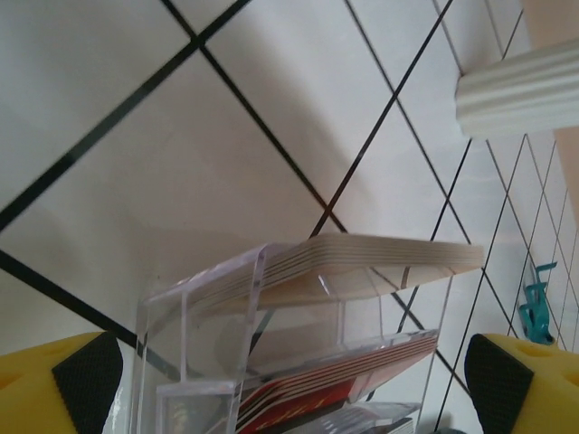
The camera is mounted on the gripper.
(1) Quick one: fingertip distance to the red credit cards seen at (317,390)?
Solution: The red credit cards seen at (317,390) is 15 millimetres away.
